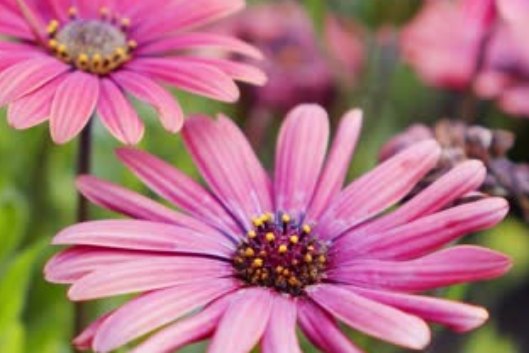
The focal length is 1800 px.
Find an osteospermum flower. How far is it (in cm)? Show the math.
Pixel: (277, 252)
Edge pixels: (50, 262), (507, 258)
Span in the image = √((507 - 50)² + (262 - 258)²) = 457 px
True span ≈ 6.3 cm
Distance from the camera = focal length · true span / span in the image = 1800 · 6.3 / 457 = 24.8 cm
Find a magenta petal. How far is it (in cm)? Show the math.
Pixel: (143, 238)
Edge pixels: (60, 231), (231, 248)
Span in the image = √((231 - 60)² + (248 - 231)²) = 172 px
True span ≈ 2.3 cm
Distance from the camera = focal length · true span / span in the image = 1800 · 2.3 / 172 = 24.1 cm
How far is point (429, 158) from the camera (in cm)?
25.6
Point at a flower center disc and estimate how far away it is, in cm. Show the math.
Pixel: (280, 255)
Edge pixels: (238, 248), (326, 263)
Span in the image = √((326 - 238)² + (263 - 248)²) = 89 px
True span ≈ 1.3 cm
Distance from the camera = focal length · true span / span in the image = 1800 · 1.3 / 89 = 26.3 cm
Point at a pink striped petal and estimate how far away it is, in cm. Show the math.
Pixel: (424, 270)
Edge pixels: (329, 277), (509, 262)
Span in the image = √((509 - 329)² + (277 - 262)²) = 181 px
True span ≈ 2.4 cm
Distance from the camera = focal length · true span / span in the image = 1800 · 2.4 / 181 = 23.9 cm
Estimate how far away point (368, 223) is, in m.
0.259
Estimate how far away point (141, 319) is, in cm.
22.9
